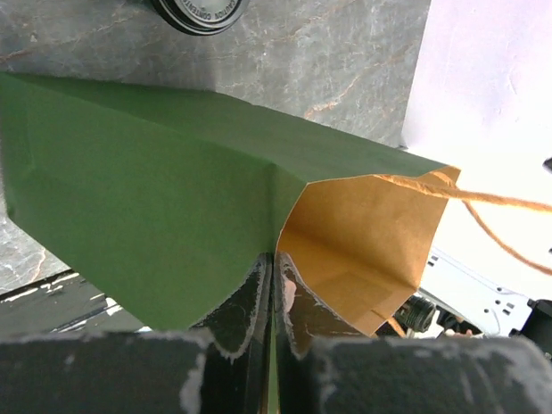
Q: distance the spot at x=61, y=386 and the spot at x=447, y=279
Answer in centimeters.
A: 54.1 centimeters
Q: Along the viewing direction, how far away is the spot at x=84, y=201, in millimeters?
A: 231 millimeters
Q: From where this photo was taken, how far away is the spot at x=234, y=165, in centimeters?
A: 15.1 centimeters
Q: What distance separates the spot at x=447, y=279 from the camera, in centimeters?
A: 50.7 centimeters
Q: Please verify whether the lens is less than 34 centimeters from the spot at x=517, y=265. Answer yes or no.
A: No
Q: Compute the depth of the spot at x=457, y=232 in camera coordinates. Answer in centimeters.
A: 80.0 centimeters
